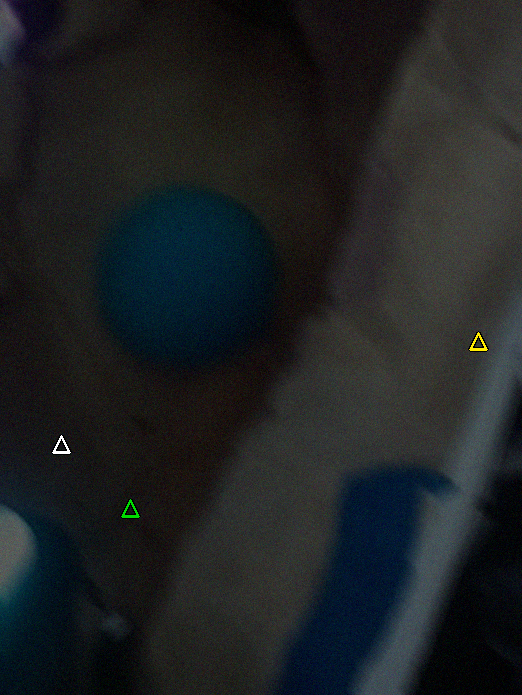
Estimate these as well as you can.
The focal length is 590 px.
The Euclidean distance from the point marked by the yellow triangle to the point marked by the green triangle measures 0.123m.
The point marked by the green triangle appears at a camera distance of 0.156m.
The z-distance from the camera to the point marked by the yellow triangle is 0.053m.
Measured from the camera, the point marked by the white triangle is 0.150m away.
